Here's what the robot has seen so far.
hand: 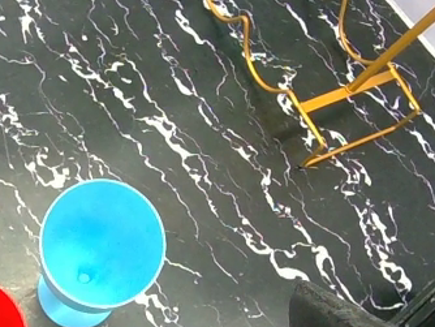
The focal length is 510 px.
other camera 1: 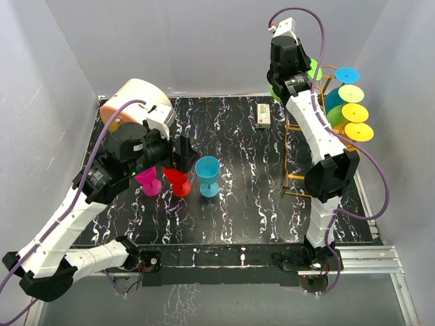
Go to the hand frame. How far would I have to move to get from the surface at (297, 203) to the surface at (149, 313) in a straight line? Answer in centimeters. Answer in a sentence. Measured point to point, the surface at (297, 203) and the surface at (149, 313) are 20.9 cm apart.
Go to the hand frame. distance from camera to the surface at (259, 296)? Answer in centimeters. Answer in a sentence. The surface at (259, 296) sits 51.6 cm from the camera.
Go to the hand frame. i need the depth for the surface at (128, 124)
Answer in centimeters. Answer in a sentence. The surface at (128, 124) is at a depth of 54.3 cm.
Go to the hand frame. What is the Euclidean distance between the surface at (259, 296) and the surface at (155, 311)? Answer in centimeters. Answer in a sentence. Going straight from the surface at (259, 296) to the surface at (155, 311) covers 11.0 cm.
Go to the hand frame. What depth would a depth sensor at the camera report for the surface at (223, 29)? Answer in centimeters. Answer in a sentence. From the look of it, the surface at (223, 29) is 64.1 cm from the camera.
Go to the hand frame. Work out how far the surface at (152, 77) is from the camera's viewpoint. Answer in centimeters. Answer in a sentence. From the look of it, the surface at (152, 77) is 57.8 cm from the camera.
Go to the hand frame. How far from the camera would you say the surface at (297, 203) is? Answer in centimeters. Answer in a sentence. The surface at (297, 203) is at a depth of 57.7 cm.
